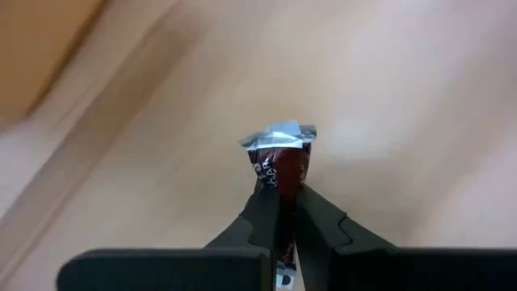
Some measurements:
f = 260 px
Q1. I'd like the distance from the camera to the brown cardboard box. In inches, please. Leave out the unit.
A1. 4.1

